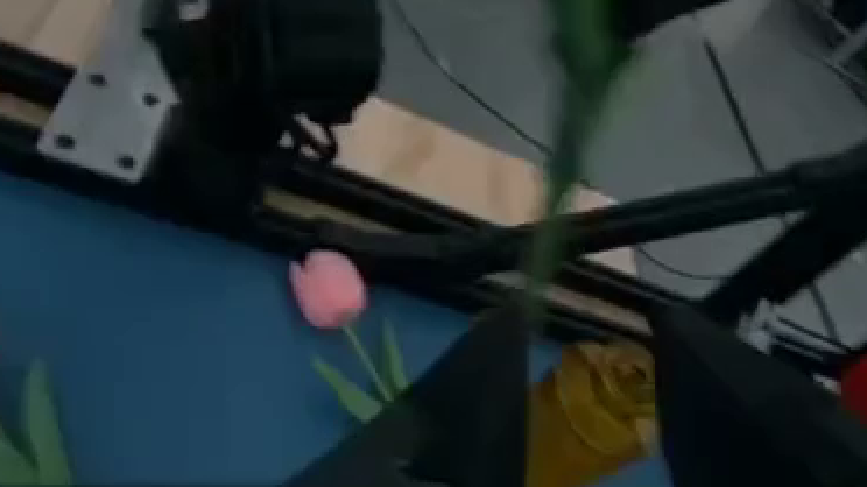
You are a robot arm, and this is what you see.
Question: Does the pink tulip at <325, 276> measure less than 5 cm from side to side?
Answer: yes

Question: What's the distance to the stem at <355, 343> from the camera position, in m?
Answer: 0.440

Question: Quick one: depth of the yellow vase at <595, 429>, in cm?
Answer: 40.7

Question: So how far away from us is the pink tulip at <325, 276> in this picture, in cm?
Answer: 42.9

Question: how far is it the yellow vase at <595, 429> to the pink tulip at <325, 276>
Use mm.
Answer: 173

